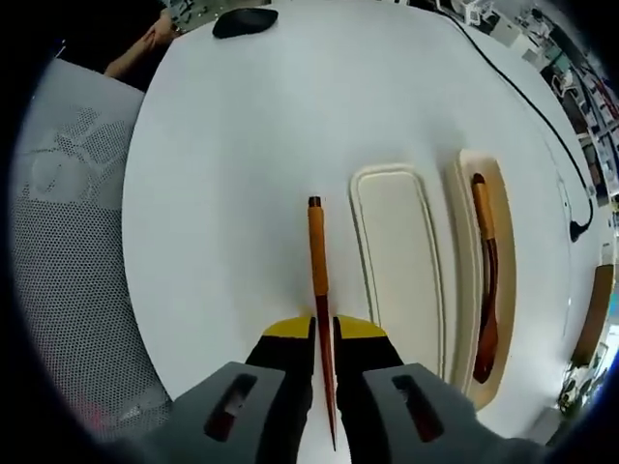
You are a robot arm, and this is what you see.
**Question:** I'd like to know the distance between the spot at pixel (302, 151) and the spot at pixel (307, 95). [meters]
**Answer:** 0.059

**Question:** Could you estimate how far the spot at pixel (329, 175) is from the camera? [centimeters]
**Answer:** 13.8

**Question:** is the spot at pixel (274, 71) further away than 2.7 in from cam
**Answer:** yes

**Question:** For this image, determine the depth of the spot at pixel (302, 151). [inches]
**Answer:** 5.5

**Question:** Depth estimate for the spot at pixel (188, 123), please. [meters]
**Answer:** 0.147

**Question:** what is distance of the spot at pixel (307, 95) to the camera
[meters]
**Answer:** 0.150

